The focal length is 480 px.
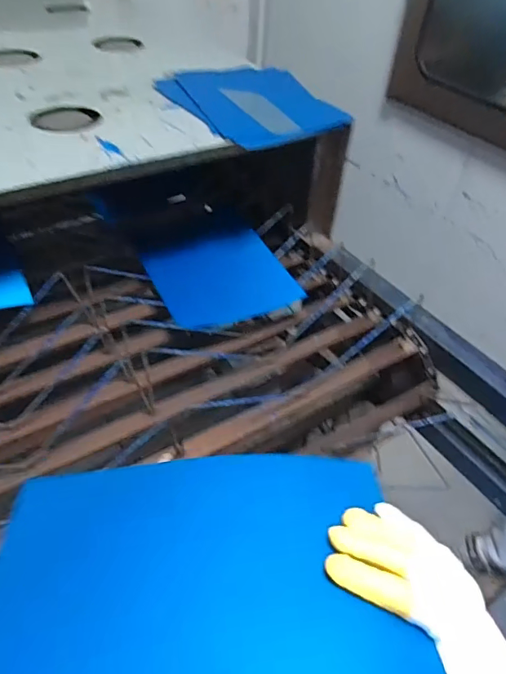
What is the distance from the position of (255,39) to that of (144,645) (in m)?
2.260

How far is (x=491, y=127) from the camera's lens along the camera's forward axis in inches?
54.72

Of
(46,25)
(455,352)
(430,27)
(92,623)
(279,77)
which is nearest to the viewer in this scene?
(92,623)

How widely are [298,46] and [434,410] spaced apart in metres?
1.745

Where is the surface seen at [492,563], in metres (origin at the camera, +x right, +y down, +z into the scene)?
(0.676, 0.639, 1.364)

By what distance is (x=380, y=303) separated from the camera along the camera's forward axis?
2.815 feet

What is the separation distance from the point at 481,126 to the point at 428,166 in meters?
0.240

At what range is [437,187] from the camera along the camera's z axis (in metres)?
1.654

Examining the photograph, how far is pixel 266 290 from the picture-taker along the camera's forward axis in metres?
0.805

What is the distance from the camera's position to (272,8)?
1.981 m

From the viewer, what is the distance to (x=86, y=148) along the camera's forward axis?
2.238 ft

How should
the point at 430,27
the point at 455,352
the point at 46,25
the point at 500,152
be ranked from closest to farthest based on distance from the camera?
the point at 455,352 → the point at 46,25 → the point at 500,152 → the point at 430,27

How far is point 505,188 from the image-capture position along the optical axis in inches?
57.21

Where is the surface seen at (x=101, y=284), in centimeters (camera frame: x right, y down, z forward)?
(-26.2, -9.1, 83.8)

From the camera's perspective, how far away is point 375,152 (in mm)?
1814

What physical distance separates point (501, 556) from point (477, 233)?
985 millimetres

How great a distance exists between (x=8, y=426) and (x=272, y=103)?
0.662 m

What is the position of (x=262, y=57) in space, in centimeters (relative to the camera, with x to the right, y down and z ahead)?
(4.1, -121.8, 210.6)

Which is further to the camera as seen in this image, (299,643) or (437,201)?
(437,201)

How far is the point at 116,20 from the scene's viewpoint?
70.01 inches

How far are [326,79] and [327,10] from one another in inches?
9.48

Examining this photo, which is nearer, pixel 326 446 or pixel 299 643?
pixel 299 643

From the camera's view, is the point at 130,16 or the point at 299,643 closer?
the point at 299,643
